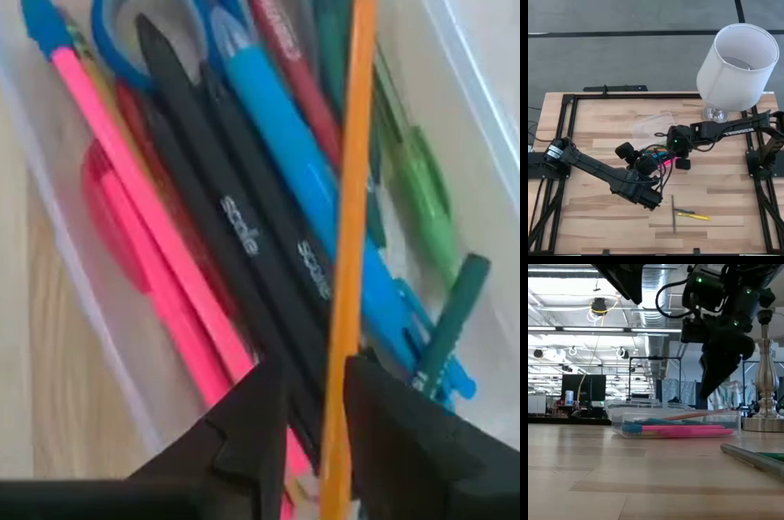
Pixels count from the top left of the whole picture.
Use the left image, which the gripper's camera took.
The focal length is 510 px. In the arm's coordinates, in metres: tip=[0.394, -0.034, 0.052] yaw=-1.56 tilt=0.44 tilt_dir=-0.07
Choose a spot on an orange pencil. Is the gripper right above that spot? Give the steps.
Orange pencil: at (348, 188)
Going straight down, the gripper lands at: (300, 363)
Offset right in the image ≈ 0.013 m
Offset up in the image ≈ 0.050 m
Image right, in the arm's axes = (cos(yaw), sin(yaw)) = (cos(-1.56), sin(-1.56)) = (0.011, -1.000)
Image up, in the arm's axes = (-sin(yaw), cos(yaw)) = (1.000, 0.011)
Move = offset right · image right + offset up · image up = 0.013 · (0.011, -1.000) + 0.050 · (1.000, 0.011) = (0.050, -0.012) m
Goal = tip + move = (0.394, -0.034) + (0.050, -0.012) = (0.444, -0.046) m
Length of the move = √(0.050² + (-0.012)²) = 0.051 m
Lined up (within 0.02 m)? 0.051 ≥ 0.02, so no
